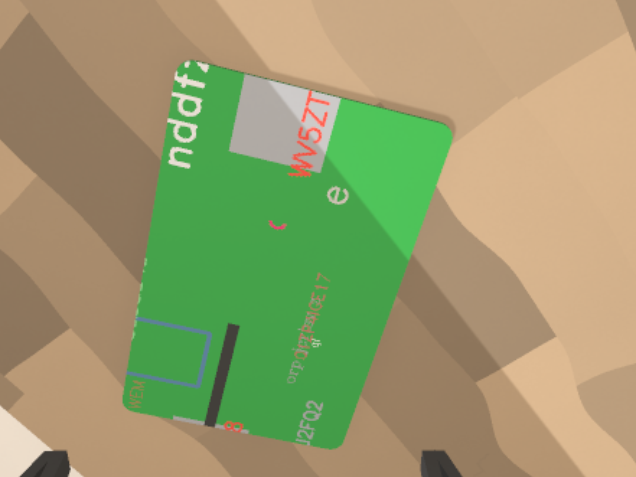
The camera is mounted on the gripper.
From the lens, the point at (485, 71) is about 13.3 cm away.
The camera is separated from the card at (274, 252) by 15.0 cm.
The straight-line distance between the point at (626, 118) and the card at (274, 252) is 7.4 cm.
